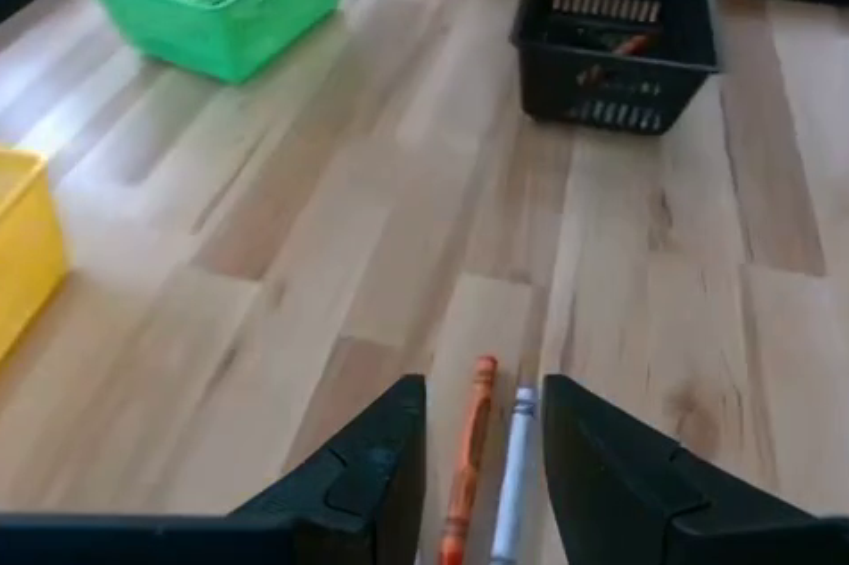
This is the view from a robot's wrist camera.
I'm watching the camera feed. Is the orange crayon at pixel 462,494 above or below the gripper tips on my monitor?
Below
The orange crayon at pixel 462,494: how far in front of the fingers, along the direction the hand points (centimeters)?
Approx. 7.5 centimeters
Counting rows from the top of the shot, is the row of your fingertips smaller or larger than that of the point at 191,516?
Smaller
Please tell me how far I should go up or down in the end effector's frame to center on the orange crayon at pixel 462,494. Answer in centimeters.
8.0 centimeters down
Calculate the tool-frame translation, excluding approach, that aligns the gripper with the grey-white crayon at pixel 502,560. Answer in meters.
0.011 meters right, 0.092 meters down
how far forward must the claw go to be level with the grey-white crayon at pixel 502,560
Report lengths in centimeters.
Approx. 5.6 centimeters
